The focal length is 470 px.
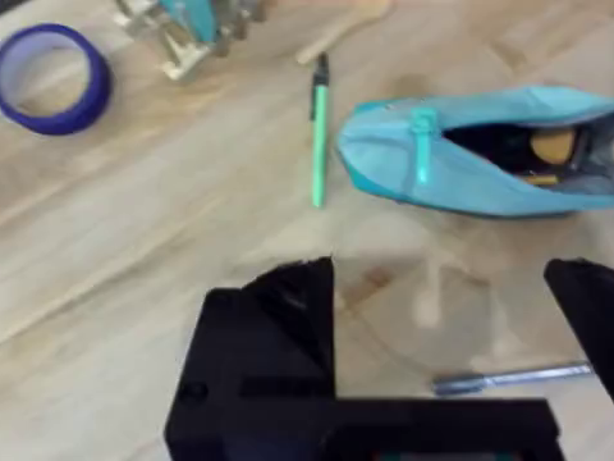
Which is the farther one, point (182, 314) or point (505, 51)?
point (505, 51)

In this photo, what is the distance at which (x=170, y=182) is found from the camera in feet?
1.413

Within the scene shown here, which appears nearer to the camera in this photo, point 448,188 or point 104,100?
point 448,188

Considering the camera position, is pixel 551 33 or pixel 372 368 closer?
pixel 372 368

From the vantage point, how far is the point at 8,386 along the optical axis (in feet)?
1.340

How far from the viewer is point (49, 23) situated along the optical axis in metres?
0.430

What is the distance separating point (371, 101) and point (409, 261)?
0.146m

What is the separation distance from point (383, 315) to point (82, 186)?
0.962 ft

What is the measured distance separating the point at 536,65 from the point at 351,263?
261mm

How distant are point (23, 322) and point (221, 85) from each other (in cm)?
27.2

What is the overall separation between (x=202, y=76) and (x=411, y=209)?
0.231 m

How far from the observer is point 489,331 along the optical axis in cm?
39.8

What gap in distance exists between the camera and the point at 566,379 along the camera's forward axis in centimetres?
38.7

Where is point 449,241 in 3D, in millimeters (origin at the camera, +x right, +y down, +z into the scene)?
(129, 10, 412)

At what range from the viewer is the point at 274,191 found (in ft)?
1.397

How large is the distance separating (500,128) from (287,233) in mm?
208

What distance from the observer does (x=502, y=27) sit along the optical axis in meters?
0.442

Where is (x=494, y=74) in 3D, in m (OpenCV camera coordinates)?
(0.179, -0.148, 0.435)

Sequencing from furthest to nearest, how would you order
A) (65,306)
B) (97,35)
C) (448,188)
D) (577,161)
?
1. (97,35)
2. (65,306)
3. (577,161)
4. (448,188)

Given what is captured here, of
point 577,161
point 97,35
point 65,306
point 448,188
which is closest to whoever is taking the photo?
point 448,188

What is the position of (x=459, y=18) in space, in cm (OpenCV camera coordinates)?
(14.8, -20.5, 44.5)

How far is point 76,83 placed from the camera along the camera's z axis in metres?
0.448

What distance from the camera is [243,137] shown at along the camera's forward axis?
1.426 ft
